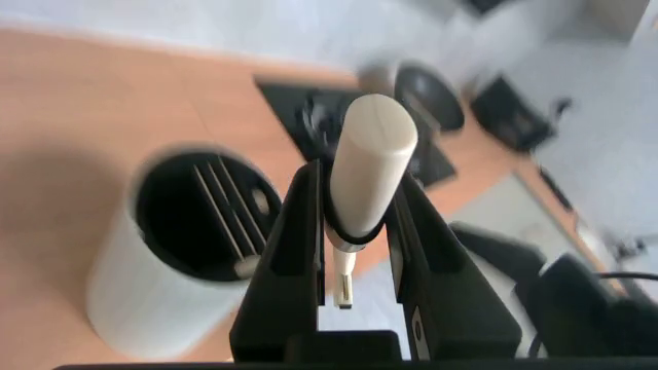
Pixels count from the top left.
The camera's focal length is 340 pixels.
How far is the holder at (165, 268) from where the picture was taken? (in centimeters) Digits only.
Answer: 24.3
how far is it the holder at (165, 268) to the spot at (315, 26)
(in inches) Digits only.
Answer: 29.2
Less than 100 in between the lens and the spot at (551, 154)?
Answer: Yes
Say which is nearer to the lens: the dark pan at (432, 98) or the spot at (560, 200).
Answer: dark pan at (432, 98)
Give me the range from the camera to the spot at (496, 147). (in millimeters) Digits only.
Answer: 1605
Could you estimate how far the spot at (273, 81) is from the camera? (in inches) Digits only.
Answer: 31.8
